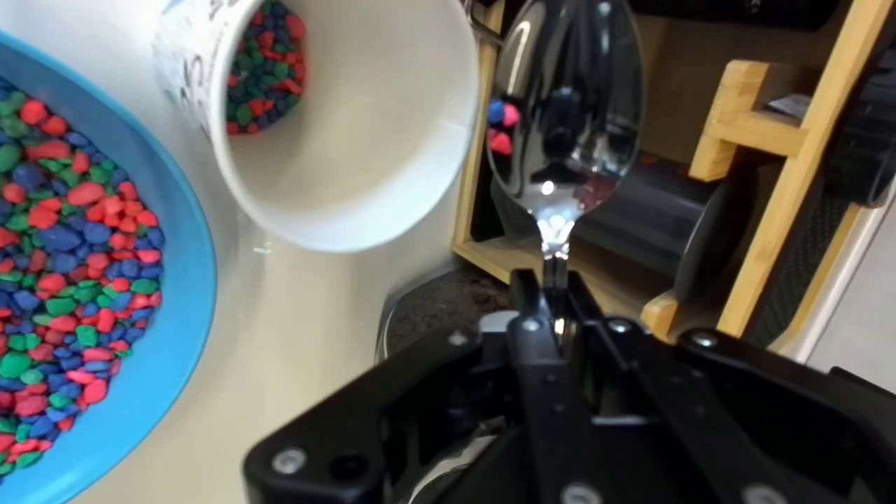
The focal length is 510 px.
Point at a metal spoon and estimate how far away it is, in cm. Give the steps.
Position in the image: (568, 85)
Endpoints: (487, 130), (640, 130)
Size in the image = 640 − 487 = 153 px
Actual size ≈ 4.4 cm
Distance from the camera = focal length × actual size ÷ size in the image = 510 × 4.4 ÷ 153 = 14.7 cm
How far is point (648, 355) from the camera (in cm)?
10.8
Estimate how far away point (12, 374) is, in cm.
18.2
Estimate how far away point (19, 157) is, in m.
0.17
